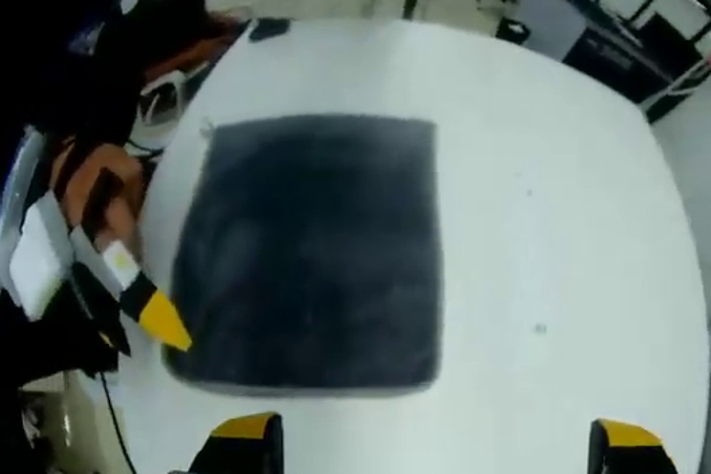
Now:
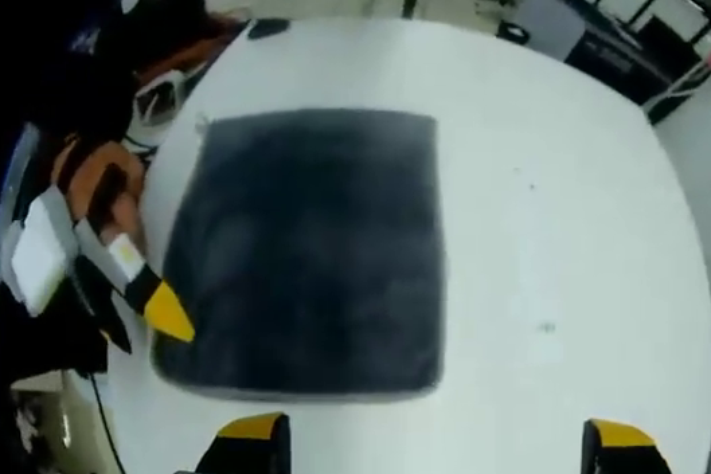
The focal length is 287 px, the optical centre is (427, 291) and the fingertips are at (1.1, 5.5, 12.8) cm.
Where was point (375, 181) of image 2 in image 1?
[379, 188]
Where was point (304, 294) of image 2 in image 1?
[310, 299]
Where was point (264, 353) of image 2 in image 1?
[267, 354]
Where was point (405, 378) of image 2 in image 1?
[403, 375]
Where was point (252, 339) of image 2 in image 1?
[259, 339]
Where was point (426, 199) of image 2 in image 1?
[425, 206]
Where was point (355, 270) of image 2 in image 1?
[356, 276]
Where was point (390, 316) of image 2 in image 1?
[390, 320]
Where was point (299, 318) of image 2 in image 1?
[303, 321]
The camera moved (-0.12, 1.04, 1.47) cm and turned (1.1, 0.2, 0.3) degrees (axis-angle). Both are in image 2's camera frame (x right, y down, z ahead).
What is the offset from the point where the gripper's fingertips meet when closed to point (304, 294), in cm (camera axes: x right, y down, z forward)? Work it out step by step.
Same point in image 1: (310, 299)
Lens distortion: small
With the camera's turn undone = (310, 299) rotated by (-1.1, -0.2, -0.3) degrees = (309, 305)
Parallax in y = 305 − 294 = 11 px
Pixels from centre = 305 − 291 = 14 px
Depth = (focal length × move down − pixels from centre × move ahead) / parallax = (287 × 1.04 − 14 × 1.47) / 11 = (298.48 − 20.58) / 11 = 277.9 / 11 = 25.3 cm
Right of the camera ≈ -11.6 cm
Down from the camera ≈ 0.3 cm
From the fingertips = (right, down, depth) − fingertips = (-11.6, 0.3, 25.3) − (1.1, 5.5, 12.8) = (-12.7, -5.2, 12.5) cm
Between the fingers? no
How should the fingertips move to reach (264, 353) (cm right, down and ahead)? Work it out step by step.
Same point in image 1: (267, 354)
Lens distortion: too large to triangulate
Depth by eye ≈ 23.9 cm
Right of the camera ≈ -15.8 cm
Down from the camera ≈ 6.0 cm
From the fingertips = (right, down, depth) − fingertips = (-15.8, 6.0, 23.9) − (1.1, 5.5, 12.8) = (-16.9, 0.5, 11.1) cm
Between the fingers? no
